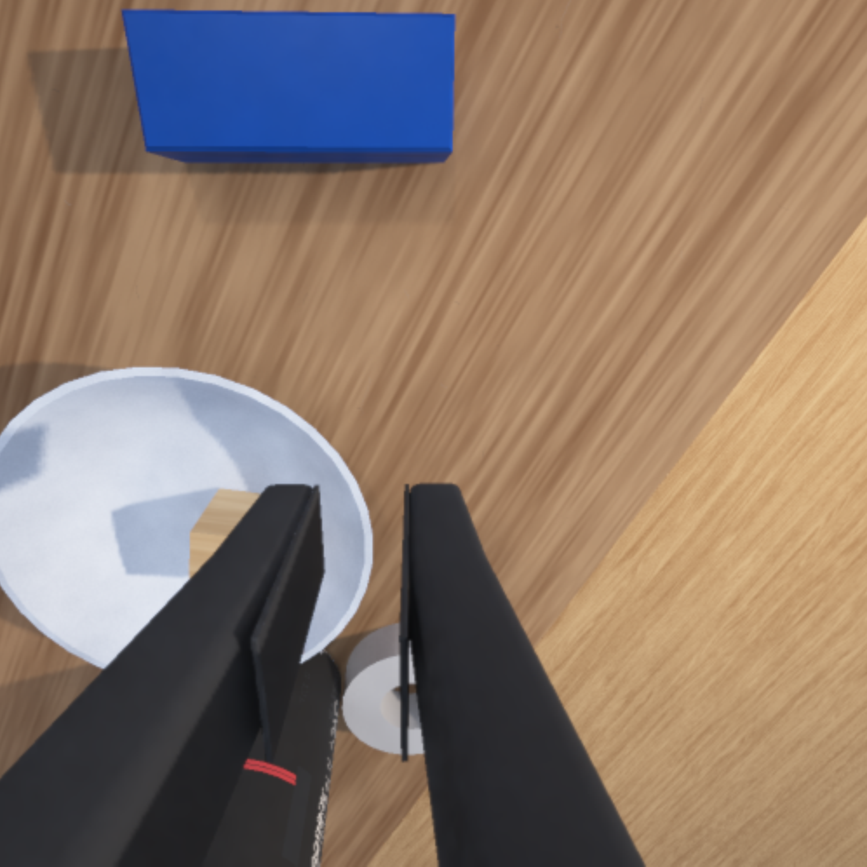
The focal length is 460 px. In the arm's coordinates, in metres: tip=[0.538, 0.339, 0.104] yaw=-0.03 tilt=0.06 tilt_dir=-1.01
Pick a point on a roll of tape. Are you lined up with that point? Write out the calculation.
Roll of tape: pixel (368, 690)
Where the gripper would land: (381, 366)
Error right in the picture ~ -0.009 m
Error up in the picture ~ -0.160 m
Picture right, in the arm's axes = (cos(yaw), sin(yaw)) = (cos(-0.03), sin(-0.03)) = (1.000, -0.030)
Picture up, in the arm's axes = (-sin(yaw), cos(yaw)) = (0.030, 1.000)
Move = error right * picture right + error up * picture up = -0.009 * (1.000, -0.030) + (-0.160) * (0.030, 1.000) = (-0.014, -0.160) m
Target = tip + move = (0.538, 0.339) + (-0.014, -0.160) = (0.524, 0.179) m
Distance to move = sqrt((-0.014)**2 + (-0.160)**2) = 0.161 m
Lined up (within 0.02 m)? 0.161 >= 0.02, so no
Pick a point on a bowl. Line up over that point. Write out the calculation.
Bowl: pixel (136, 495)
Where the gripper would land: (381, 366)
Error right in the picture ~ -0.108 m
Error up in the picture ~ -0.057 m
Picture right, in the arm's axes = (cos(yaw), sin(yaw)) = (cos(-0.03), sin(-0.03)) = (1.000, -0.030)
Picture up, in the arm's axes = (-sin(yaw), cos(yaw)) = (0.030, 1.000)
Move = error right * picture right + error up * picture up = -0.108 * (1.000, -0.030) + (-0.057) * (0.030, 1.000) = (-0.110, -0.054) m
Target = tip + move = (0.538, 0.339) + (-0.110, -0.054) = (0.428, 0.285) m
Distance to move = sqrt((-0.110)**2 + (-0.054)**2) = 0.123 m
Lined up to begin with (within 0.02 m)? 0.123 >= 0.02, so no
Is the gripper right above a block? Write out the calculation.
Block: pixel (293, 84)
Where the gripper would land: (381, 366)
Error right in the picture ~ -0.022 m
Error up in the picture ~ 0.095 m
Picture right, in the arm's axes = (cos(yaw), sin(yaw)) = (cos(-0.03), sin(-0.03)) = (1.000, -0.030)
Picture up, in the arm's axes = (-sin(yaw), cos(yaw)) = (0.030, 1.000)
Move = error right * picture right + error up * picture up = -0.022 * (1.000, -0.030) + 0.095 * (0.030, 1.000) = (-0.019, 0.096) m
Target = tip + move = (0.538, 0.339) + (-0.019, 0.096) = (0.519, 0.435) m
Distance to move = sqrt((-0.019)**2 + 0.096**2) = 0.098 m
Lined up (within 0.02 m)? 0.098 >= 0.02, so no
